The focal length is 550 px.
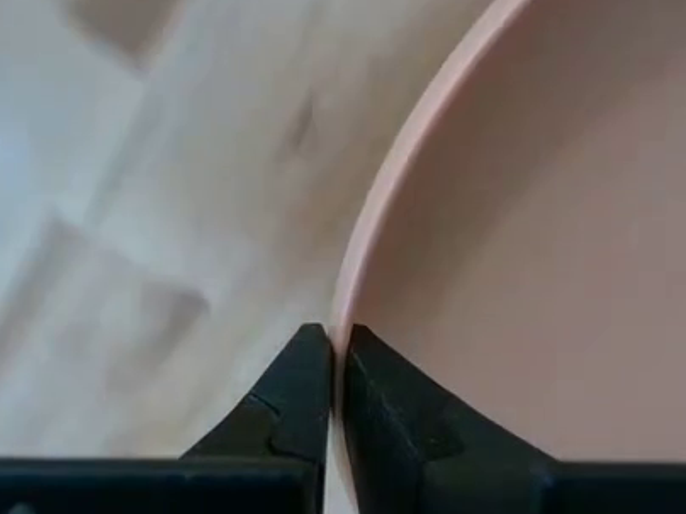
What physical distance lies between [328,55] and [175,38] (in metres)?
0.034

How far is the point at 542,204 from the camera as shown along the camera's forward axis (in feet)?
0.414

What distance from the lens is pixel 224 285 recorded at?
5.47 inches

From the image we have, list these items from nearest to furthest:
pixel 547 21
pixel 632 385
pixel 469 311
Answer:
pixel 547 21
pixel 469 311
pixel 632 385

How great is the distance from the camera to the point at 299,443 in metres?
0.062

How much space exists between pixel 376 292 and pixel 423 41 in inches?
2.36

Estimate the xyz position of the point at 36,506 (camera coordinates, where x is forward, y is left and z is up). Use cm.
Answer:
(3.3, 2.0, -1.6)

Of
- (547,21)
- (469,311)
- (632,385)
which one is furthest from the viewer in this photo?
(632,385)

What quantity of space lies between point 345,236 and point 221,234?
31mm

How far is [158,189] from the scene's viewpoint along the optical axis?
127mm

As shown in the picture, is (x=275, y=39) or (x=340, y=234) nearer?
(x=275, y=39)

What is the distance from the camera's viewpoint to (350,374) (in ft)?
0.290

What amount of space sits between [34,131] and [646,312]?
155mm

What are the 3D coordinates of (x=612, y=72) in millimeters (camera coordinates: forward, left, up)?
(117, -54, 38)

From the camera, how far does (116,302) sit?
0.441 ft

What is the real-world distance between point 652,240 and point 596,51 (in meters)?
0.052

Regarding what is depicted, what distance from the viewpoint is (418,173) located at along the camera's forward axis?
0.104m

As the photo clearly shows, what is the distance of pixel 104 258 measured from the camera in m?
0.130

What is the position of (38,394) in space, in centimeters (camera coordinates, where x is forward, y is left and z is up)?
(13.9, 8.2, -3.7)

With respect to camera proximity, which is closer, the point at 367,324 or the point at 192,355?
the point at 367,324

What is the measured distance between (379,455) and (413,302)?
4.6cm

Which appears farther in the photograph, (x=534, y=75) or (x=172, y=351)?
(x=172, y=351)

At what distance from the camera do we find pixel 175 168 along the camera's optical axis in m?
0.126
